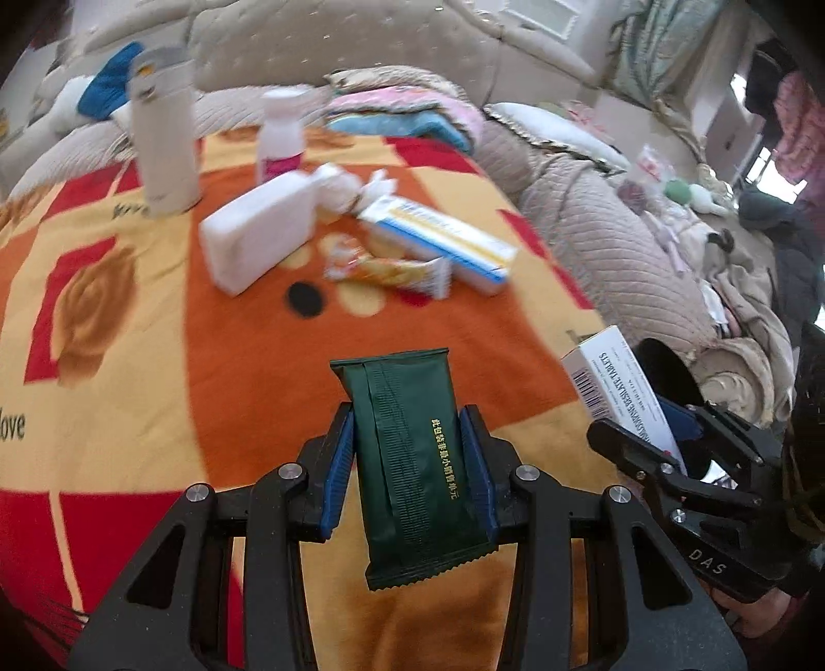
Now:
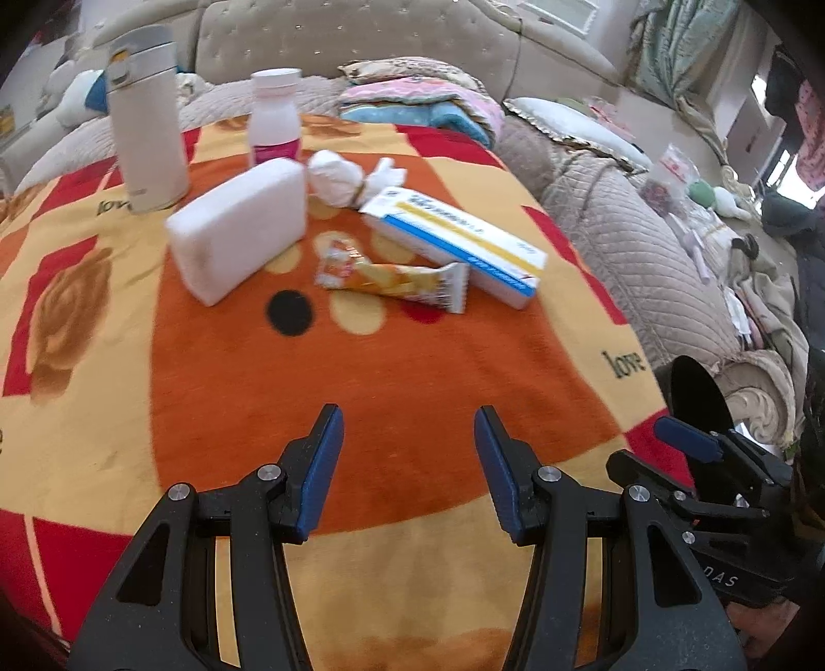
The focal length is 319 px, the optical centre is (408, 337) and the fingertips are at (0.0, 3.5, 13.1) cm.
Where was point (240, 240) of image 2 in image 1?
[264, 240]
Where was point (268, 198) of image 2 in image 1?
[288, 206]
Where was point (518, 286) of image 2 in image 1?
[489, 276]
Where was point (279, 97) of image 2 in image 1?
[287, 115]
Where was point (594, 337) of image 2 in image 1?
[560, 318]
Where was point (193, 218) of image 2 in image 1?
[227, 221]
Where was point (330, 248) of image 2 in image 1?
[335, 247]
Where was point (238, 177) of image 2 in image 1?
[261, 187]
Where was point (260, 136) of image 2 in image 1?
[270, 150]
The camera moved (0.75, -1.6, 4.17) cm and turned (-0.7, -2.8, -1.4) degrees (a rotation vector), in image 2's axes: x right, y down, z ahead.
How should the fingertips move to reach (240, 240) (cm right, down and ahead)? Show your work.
Same point in image 1: (264, 240)
Lens distortion: too large to triangulate
Estimated depth ≈ 15.3 cm
Right of the camera ≈ -9.3 cm
Down from the camera ≈ -5.4 cm
Offset = (right, down, depth) - fingertips = (-9.3, -5.4, 15.3) - (0.0, 3.5, 13.1) = (-9.3, -8.9, 2.2) cm
Between the fingers? no
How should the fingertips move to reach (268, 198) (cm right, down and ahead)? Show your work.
Same point in image 1: (288, 206)
Lens distortion: too large to triangulate
Estimated depth ≈ 15.5 cm
Right of the camera ≈ -7.9 cm
Down from the camera ≈ -7.8 cm
Offset = (right, down, depth) - fingertips = (-7.9, -7.8, 15.5) - (0.0, 3.5, 13.1) = (-7.9, -11.3, 2.4) cm
Between the fingers? no
